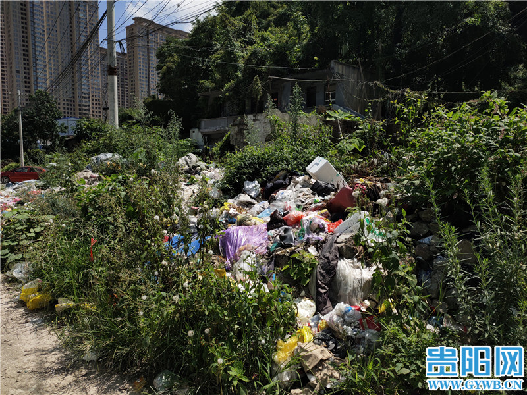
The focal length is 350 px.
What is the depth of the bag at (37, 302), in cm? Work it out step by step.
Edge pixels: (26, 303), (52, 298)
Physical size ≈ 29.4 cm
Size in the image = sqrt((52 - 26)^2 + (303 - 298)^2) = 26 px
Depth = focal length * physical size / size in the image = 350 * 29.4 / 26 = 395.8 cm
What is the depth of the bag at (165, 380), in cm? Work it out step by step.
Edge pixels: (153, 380), (176, 380)
Physical size ≈ 16.1 cm
Size in the image = 176 - 153 = 23 px
Depth = focal length * physical size / size in the image = 350 * 16.1 / 23 = 245.0 cm
